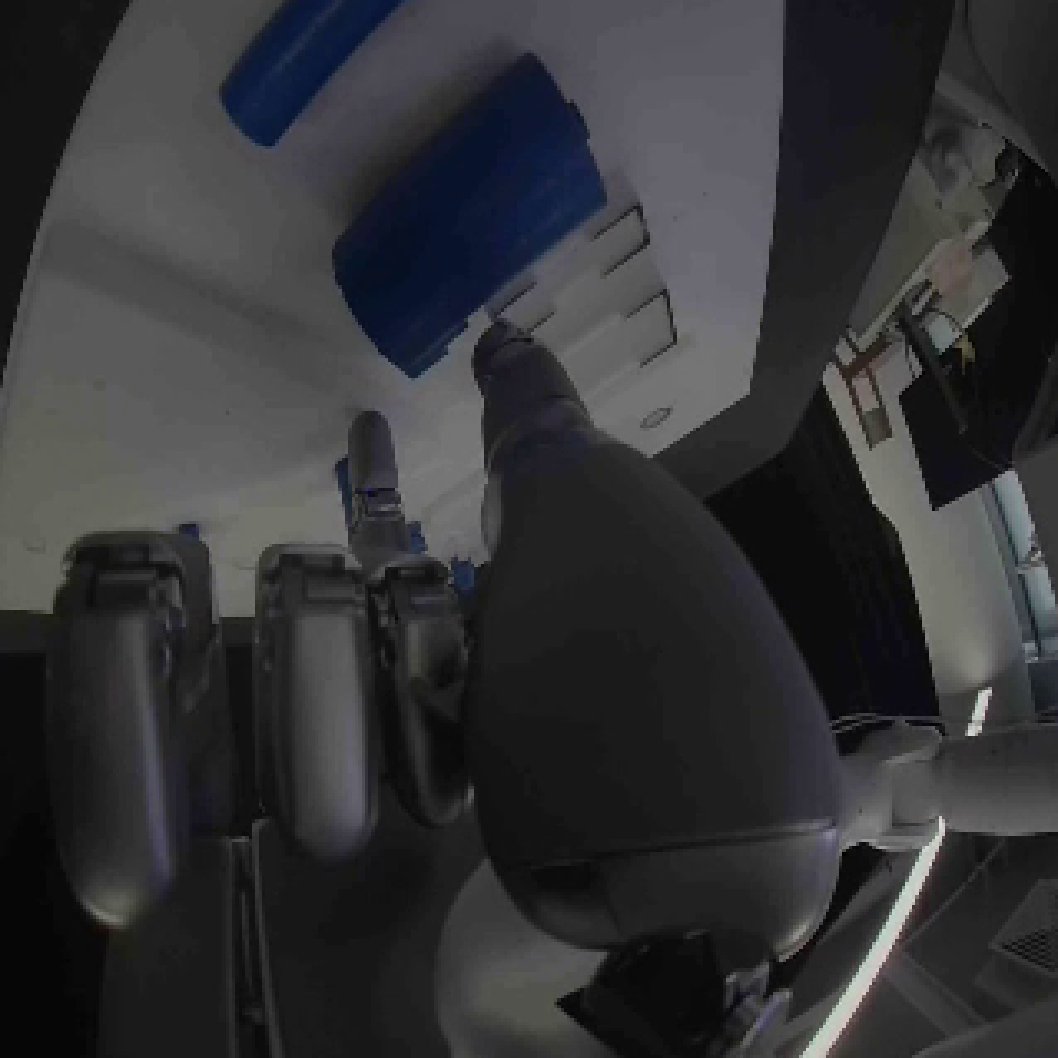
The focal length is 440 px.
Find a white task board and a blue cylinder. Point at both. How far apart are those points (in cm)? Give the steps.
White task board: pixel (190, 349), depth ≈ 10.0 cm
Blue cylinder: pixel (509, 177), depth ≈ 8.2 cm
Gap in the image plane ≈ 8.5 cm
Depth gap = 10.0 − 8.2 = 1.8 cm
Total distance = √(gap in the image plane² + depth gap²) = √(8.5² + 1.8²) = 8.7 cm
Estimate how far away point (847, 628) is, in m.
1.202
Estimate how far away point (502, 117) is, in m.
0.078
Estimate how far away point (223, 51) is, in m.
0.061
